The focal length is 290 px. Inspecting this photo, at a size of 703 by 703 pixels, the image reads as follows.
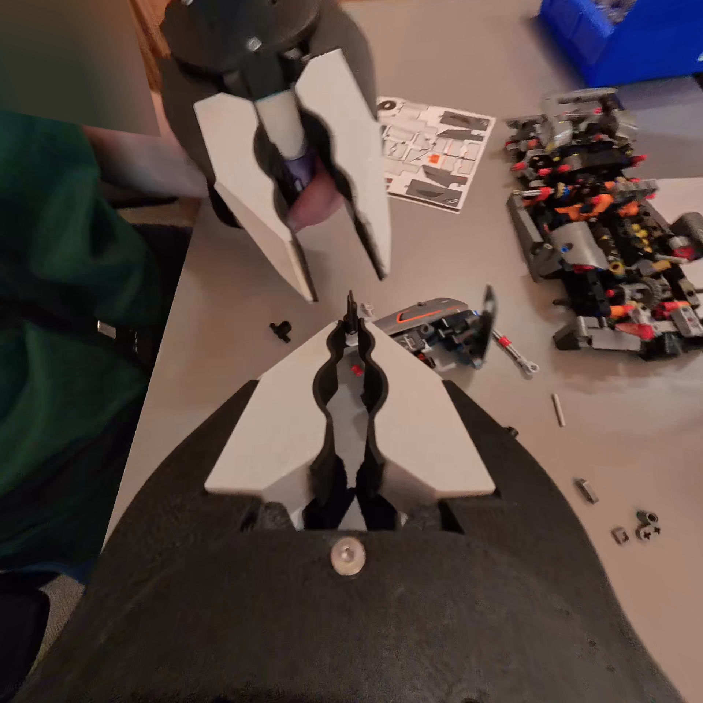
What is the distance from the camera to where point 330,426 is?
0.257ft

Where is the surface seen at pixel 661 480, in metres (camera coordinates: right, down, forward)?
(0.215, 0.090, 0.204)

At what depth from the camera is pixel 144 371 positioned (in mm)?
260

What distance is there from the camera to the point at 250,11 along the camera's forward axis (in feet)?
0.435

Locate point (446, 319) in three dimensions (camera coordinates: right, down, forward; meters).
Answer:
(0.076, -0.026, 0.236)

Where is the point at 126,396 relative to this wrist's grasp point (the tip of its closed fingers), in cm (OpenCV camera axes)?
(-18.5, 5.2, 8.9)

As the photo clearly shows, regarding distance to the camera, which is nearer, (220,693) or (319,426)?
(220,693)

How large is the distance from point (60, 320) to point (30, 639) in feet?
0.862

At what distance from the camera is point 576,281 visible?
250 mm

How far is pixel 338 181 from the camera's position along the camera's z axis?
0.429 feet

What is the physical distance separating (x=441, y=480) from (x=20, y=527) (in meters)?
0.352

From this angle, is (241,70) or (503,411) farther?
(503,411)

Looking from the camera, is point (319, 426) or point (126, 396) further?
point (126, 396)

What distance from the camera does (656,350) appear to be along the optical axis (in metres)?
0.214

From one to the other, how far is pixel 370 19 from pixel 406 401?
63.9 cm

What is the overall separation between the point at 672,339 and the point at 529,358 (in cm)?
8.9

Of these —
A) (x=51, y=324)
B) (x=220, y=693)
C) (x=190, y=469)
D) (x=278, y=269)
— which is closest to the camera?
(x=220, y=693)

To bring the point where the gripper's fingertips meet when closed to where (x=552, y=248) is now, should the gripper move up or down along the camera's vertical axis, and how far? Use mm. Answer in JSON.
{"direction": "up", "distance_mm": 70}

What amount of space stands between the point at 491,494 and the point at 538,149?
0.358 m

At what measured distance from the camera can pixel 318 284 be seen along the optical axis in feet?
0.922

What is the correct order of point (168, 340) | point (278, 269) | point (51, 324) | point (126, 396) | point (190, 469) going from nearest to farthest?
point (190, 469)
point (278, 269)
point (51, 324)
point (126, 396)
point (168, 340)

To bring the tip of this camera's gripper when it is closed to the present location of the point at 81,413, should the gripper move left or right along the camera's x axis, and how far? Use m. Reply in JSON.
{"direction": "left", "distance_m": 0.196}

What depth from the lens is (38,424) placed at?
0.193 metres

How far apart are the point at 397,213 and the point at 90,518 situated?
1.393 ft

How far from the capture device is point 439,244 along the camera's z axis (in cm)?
29.0

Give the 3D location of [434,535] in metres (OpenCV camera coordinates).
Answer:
(0.015, 0.032, 0.052)

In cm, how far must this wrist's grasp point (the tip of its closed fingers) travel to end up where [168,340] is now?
20.2
